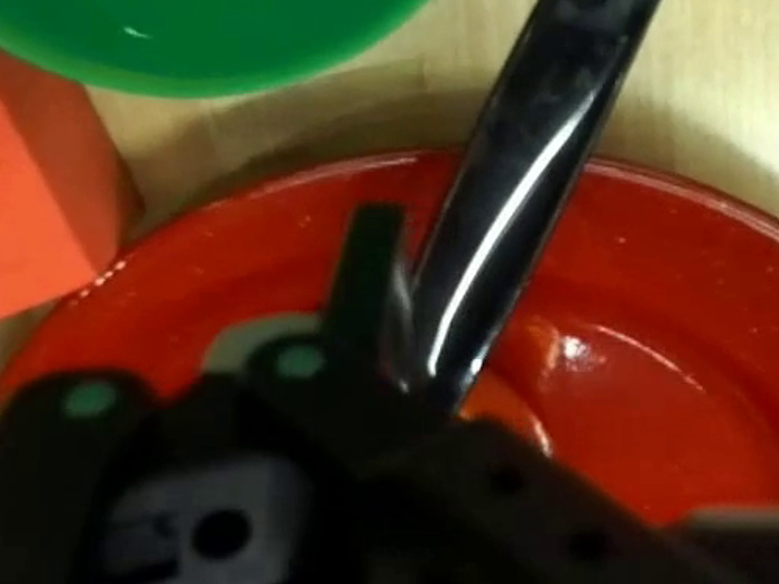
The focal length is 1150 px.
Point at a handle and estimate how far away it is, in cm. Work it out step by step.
Location: (558, 89)
Opposite edges: (483, 108), (587, 158)
Apparent size = sqrt((587 - 483)^2 + (158 - 108)^2) = 115 px
Actual size ≈ 2.0 cm
Distance = focal length * actual size / apparent size = 1150 * 2.0 / 115 = 20.0 cm
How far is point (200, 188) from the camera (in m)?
0.270
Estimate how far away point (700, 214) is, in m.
0.248
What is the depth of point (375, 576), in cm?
9.5
